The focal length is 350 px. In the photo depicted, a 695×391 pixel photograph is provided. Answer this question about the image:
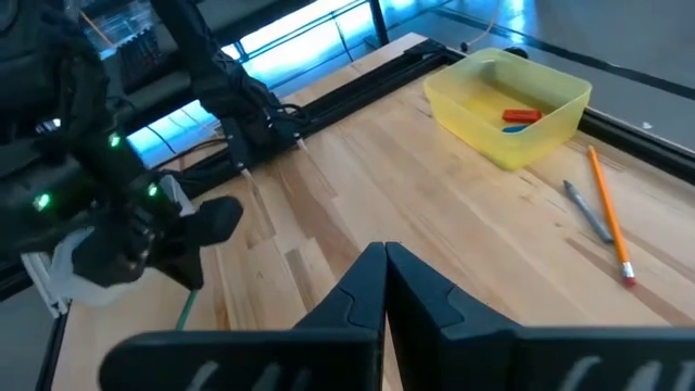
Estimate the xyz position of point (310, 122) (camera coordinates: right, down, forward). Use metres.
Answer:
(-0.081, -0.133, 0.639)

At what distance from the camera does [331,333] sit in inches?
1.41

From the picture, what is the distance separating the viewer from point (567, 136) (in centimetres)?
44.1

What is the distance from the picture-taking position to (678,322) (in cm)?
28.2

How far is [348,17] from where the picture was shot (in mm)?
3388

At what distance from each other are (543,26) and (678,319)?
2646 millimetres

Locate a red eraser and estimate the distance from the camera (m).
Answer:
(521, 113), 0.497 m

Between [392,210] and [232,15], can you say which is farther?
[232,15]

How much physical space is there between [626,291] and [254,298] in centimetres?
38.1

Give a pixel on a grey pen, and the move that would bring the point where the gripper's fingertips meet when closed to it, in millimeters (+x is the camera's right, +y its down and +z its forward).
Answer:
[586,212], offset (235, -1, 261)

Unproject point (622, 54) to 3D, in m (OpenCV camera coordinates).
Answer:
(1.485, -0.780, 1.933)

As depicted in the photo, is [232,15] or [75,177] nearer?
[75,177]

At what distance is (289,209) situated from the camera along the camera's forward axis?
0.518 metres

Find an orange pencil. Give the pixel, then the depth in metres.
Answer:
(608,211), 0.362 metres

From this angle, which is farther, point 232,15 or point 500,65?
point 232,15

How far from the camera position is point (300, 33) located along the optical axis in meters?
3.433

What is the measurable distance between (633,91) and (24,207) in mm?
2234

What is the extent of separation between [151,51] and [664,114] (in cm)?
203.8

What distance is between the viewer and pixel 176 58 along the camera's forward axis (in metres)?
0.869

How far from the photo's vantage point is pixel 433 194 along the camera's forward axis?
454mm
